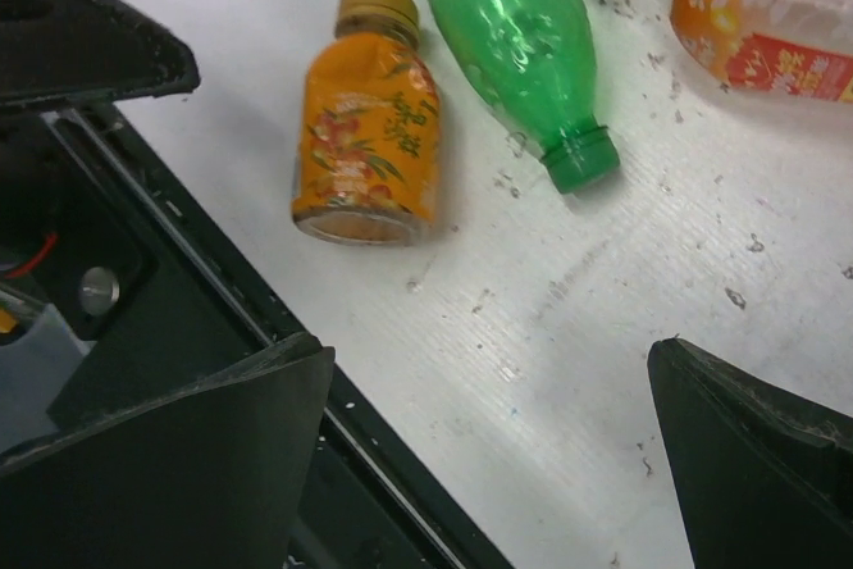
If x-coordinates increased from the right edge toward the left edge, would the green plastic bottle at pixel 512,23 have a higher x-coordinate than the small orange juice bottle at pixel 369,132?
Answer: no
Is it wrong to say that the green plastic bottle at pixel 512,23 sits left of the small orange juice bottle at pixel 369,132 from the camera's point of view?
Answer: yes
